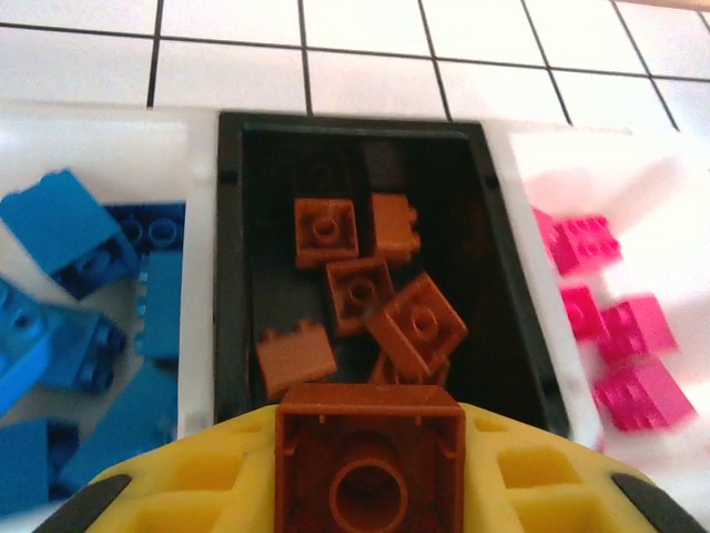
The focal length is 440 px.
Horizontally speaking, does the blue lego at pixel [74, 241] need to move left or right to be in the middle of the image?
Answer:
right
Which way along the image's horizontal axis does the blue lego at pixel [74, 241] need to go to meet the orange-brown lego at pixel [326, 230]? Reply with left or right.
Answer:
right
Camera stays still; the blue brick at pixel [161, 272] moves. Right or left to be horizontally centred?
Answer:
right
